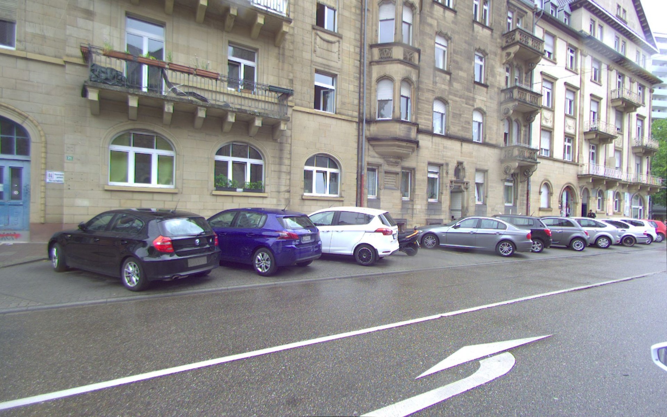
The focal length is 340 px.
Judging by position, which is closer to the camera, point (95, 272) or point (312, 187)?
point (95, 272)

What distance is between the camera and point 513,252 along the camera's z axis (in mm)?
13439

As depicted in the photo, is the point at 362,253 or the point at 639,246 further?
the point at 639,246

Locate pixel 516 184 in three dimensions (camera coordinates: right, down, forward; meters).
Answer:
(12.64, -1.77, 24.01)

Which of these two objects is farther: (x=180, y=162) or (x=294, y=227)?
(x=180, y=162)

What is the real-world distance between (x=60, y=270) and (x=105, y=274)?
115 centimetres

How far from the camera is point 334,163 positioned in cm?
1675

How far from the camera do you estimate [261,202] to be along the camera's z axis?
542 inches

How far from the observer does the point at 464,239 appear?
43.5 feet

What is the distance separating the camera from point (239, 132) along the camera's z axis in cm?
1324

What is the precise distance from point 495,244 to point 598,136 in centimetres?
2560

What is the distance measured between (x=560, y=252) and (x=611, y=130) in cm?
2391

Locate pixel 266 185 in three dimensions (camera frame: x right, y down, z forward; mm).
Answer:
(-2811, -987, 13857)

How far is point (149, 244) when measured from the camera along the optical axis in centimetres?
599

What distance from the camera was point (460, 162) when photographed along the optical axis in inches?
821

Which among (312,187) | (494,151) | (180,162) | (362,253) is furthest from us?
(494,151)

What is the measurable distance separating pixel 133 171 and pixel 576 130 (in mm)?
32233

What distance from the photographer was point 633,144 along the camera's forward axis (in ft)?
112

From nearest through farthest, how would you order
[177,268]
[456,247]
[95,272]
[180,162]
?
[177,268]
[95,272]
[180,162]
[456,247]

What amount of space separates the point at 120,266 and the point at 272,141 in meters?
8.58

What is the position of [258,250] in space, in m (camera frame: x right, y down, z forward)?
(-1.78, 0.88, 7.84)

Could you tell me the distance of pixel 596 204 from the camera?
31345mm

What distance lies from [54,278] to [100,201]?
4857 mm
